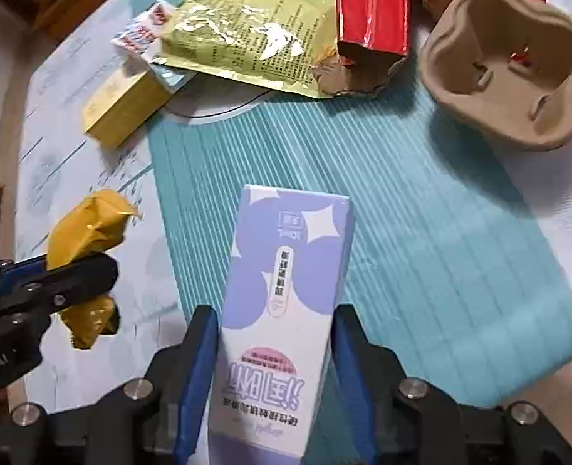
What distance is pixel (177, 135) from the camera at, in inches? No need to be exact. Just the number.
12
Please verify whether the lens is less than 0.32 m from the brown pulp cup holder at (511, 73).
yes
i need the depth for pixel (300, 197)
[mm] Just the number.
121
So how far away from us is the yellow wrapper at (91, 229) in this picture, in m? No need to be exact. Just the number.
0.15
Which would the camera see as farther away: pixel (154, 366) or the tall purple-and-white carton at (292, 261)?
tall purple-and-white carton at (292, 261)
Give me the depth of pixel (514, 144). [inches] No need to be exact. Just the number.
6
